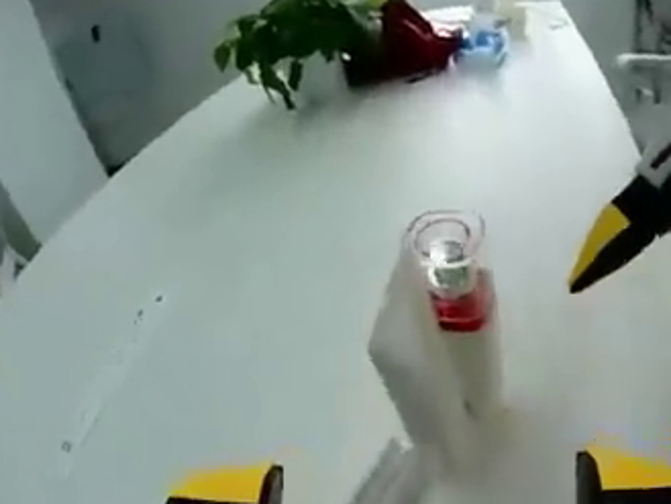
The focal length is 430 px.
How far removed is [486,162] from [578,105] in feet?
0.805

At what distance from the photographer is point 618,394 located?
25.6 cm

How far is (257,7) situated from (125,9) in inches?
41.71

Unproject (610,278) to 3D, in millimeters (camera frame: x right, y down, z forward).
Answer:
(251, 24, 338)

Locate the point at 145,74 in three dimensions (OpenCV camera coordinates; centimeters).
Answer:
(-141.2, -125.8, 272.8)

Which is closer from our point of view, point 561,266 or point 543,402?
point 543,402

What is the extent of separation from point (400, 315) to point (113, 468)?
0.371 meters

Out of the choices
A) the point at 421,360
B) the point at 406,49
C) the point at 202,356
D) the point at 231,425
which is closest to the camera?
the point at 421,360

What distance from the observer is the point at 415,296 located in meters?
0.172

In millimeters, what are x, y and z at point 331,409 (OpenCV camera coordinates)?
(-6, 128, 339)

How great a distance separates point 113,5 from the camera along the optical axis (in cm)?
241.1

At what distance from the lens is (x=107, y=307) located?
0.575 meters

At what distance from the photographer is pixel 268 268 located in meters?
0.513

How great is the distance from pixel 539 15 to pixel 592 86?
767 millimetres

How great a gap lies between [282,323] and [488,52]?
735 millimetres

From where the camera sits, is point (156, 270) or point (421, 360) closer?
point (421, 360)

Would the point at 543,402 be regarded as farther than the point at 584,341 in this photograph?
No

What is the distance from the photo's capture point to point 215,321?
471mm

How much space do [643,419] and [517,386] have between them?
103 millimetres

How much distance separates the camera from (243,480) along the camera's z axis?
3.63 inches

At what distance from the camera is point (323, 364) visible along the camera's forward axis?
37.8 cm

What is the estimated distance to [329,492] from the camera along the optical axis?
28.2 centimetres

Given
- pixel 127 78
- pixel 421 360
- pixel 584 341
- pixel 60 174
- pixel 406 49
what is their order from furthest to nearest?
pixel 127 78, pixel 60 174, pixel 406 49, pixel 584 341, pixel 421 360
